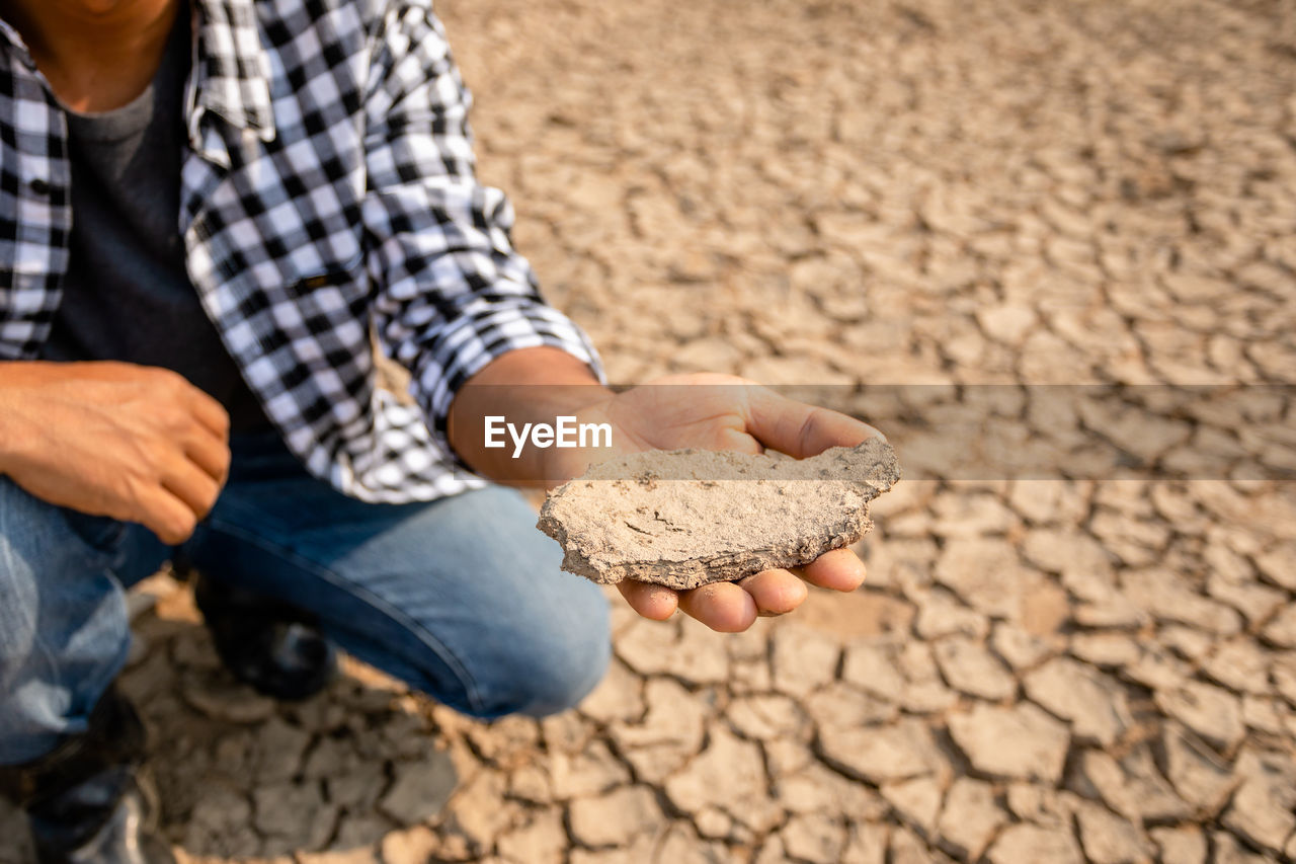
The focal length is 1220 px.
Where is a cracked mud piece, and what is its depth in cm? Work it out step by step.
Location: (713, 512)
Opposite edges: (545, 532), (889, 488)
Span in the image = √((889 − 545)² + (532 − 488)²) = 347 px
Real span ≈ 17.0 cm
Distance = focal length × real span / span in the image = 1220 × 17.0 / 347 = 59.8 cm
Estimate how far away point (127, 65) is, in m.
0.613
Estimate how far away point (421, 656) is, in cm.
73.6
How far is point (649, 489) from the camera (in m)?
0.605
